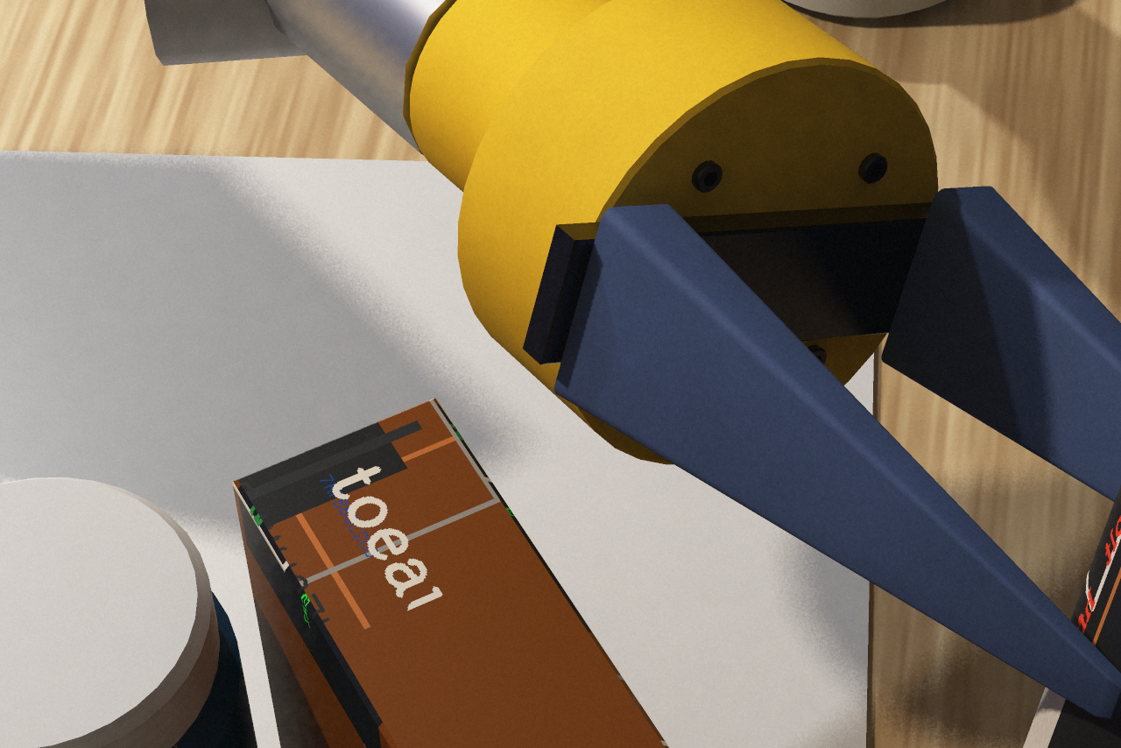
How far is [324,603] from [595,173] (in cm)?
7.7

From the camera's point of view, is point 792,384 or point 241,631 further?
point 241,631

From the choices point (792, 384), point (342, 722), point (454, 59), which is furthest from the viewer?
point (454, 59)

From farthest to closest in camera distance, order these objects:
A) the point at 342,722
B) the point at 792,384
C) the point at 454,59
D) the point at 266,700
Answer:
the point at 266,700 > the point at 454,59 > the point at 342,722 > the point at 792,384

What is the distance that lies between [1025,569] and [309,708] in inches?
9.09

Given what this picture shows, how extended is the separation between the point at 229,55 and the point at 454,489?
0.451 ft

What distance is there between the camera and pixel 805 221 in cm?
51.0

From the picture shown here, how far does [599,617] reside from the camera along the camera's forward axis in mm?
701

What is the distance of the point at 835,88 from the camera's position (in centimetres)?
50.4

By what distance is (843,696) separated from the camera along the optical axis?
2.247 ft

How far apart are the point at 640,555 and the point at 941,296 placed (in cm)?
20.3

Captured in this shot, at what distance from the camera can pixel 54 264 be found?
2.554 ft

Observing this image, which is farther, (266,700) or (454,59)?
(266,700)

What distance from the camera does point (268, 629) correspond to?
1.747ft

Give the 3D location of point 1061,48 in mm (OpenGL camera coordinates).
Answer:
(126, 82, -817)

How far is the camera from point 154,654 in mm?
511

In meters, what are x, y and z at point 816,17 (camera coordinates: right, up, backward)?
(0.065, 0.091, -0.828)

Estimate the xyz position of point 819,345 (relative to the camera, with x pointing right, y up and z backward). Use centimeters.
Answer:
(4.2, 0.5, -53.3)

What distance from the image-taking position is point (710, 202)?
502 millimetres

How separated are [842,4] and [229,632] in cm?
33.8

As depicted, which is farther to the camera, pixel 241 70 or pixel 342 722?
pixel 241 70

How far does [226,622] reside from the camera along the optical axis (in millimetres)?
539

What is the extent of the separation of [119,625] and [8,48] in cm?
34.9
